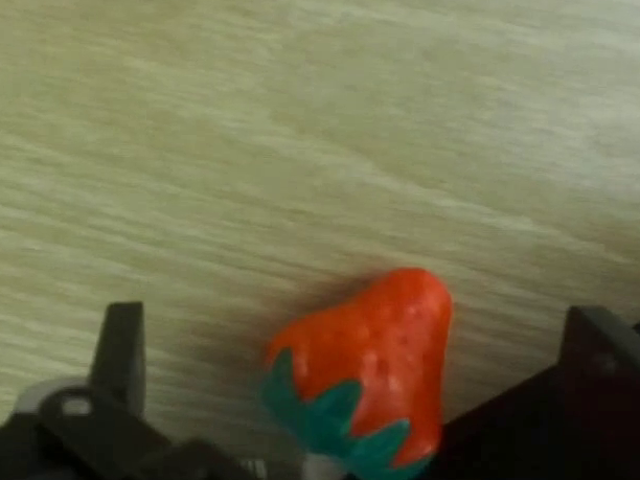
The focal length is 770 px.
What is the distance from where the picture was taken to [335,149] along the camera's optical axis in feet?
0.62

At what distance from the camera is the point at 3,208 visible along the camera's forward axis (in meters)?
0.18

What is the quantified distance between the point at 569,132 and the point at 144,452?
140 mm

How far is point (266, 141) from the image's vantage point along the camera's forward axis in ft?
0.61

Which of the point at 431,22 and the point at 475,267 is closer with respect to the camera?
the point at 431,22

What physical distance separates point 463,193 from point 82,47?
9.9cm

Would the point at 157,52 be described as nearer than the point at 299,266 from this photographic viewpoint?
Yes

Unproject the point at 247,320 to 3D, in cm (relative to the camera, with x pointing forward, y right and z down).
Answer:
(19.8, -1.9, 2.1)

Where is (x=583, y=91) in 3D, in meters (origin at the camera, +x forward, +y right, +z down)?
(0.195, 0.062, -0.036)

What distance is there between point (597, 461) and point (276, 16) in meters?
0.14

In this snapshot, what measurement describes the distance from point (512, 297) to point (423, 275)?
0.106 ft

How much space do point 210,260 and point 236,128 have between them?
34mm

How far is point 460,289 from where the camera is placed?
0.672ft

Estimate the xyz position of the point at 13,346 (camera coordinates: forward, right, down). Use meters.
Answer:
(0.190, -0.079, 0.028)

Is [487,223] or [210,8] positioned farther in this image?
[487,223]

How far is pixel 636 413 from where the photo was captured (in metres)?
0.14

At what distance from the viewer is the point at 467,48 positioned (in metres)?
0.19

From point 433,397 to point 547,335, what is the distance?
0.05 meters

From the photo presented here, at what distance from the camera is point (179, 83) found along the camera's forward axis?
0.18m

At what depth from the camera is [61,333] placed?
191 mm

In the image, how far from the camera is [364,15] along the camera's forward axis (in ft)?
0.59
